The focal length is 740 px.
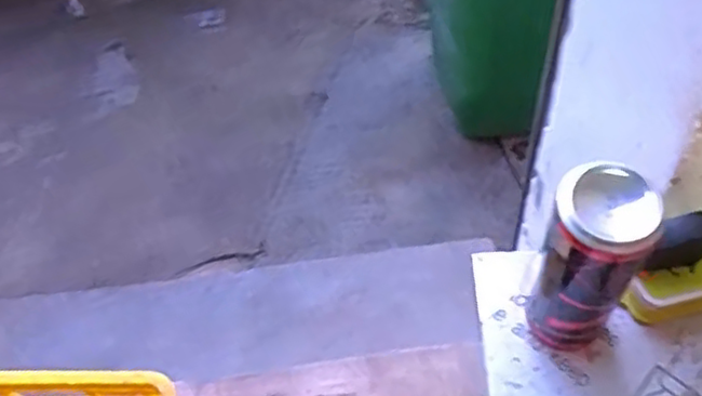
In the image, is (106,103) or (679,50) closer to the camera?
(679,50)

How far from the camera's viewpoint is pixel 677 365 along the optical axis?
44.0 cm

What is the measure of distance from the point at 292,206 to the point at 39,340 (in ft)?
2.025

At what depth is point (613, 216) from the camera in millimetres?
335

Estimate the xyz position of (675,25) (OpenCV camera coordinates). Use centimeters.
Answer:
(18.9, -10.1, 41.5)

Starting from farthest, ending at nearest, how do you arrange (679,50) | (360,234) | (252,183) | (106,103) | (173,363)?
1. (106,103)
2. (252,183)
3. (360,234)
4. (173,363)
5. (679,50)

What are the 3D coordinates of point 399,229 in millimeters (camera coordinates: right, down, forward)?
(123, 80, 1848)

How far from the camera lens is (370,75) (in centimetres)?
213.1

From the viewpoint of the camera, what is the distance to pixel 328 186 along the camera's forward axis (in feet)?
6.272

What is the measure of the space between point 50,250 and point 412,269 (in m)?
0.946

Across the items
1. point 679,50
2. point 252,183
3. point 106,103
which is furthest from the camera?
point 106,103

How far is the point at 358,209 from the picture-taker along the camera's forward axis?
1.846m

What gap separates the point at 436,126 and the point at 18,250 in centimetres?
107.8

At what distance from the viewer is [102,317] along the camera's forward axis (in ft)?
5.344

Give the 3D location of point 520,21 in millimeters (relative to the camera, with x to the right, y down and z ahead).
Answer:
(374, -389, 1618)

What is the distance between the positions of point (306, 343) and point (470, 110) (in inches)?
29.78

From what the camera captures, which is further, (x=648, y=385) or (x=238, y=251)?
(x=238, y=251)

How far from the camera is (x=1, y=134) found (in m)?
2.434

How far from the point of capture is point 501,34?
66.03 inches

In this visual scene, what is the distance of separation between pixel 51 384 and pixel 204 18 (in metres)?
1.693

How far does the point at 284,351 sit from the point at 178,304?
0.889 ft

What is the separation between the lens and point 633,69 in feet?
1.644
